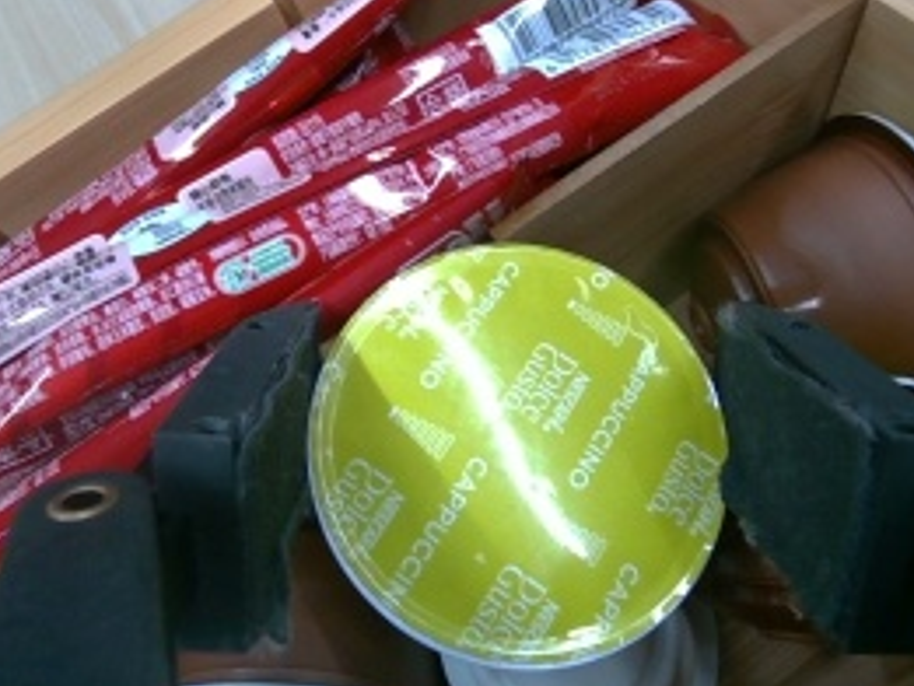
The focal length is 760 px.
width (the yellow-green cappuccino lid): 45 mm
